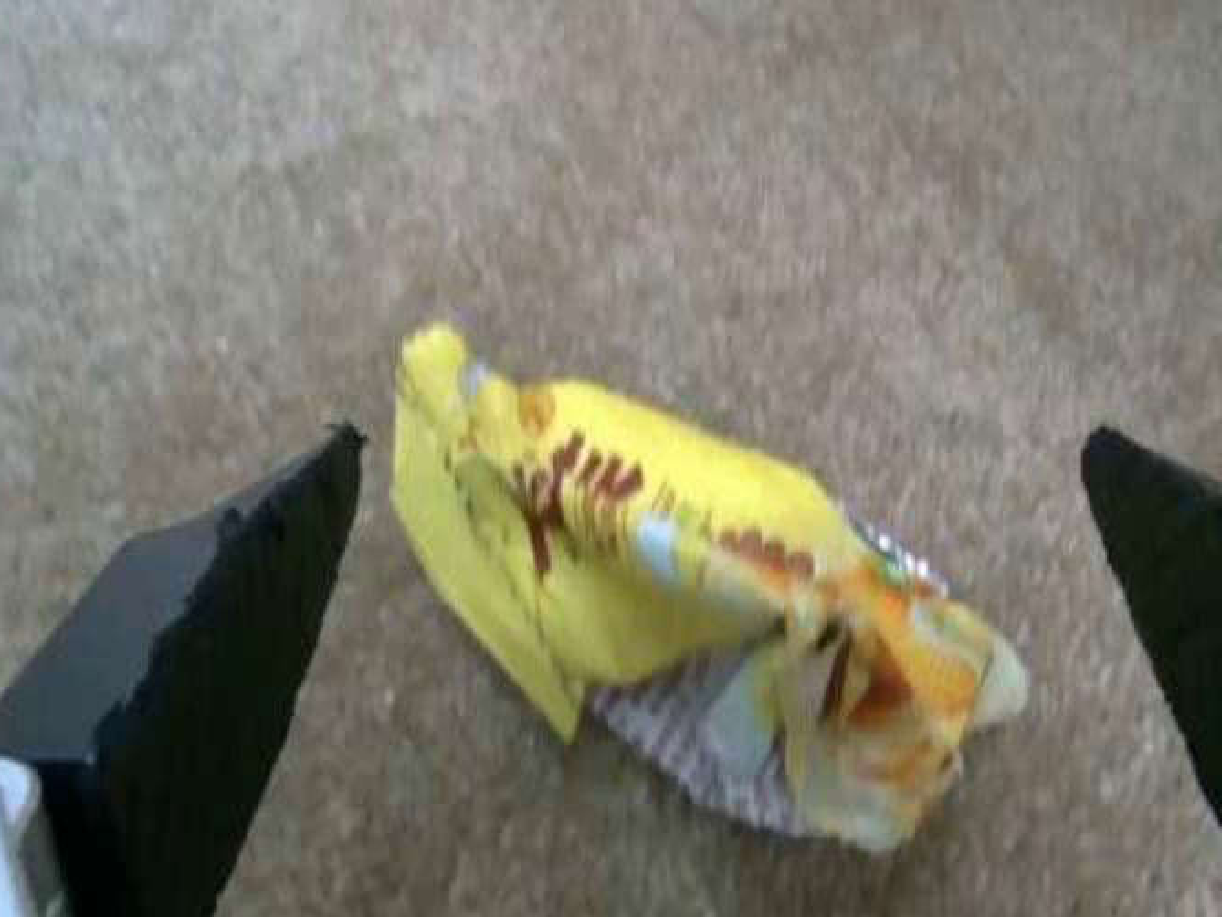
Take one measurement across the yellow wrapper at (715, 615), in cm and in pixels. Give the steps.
Real span ≈ 10.3 cm
Opposite edges: (393, 486), (978, 721)
Span in pixels = √((978 - 393)² + (721 - 486)²) = 630 px
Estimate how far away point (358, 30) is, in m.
0.252
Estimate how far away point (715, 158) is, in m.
0.244
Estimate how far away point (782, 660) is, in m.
0.108
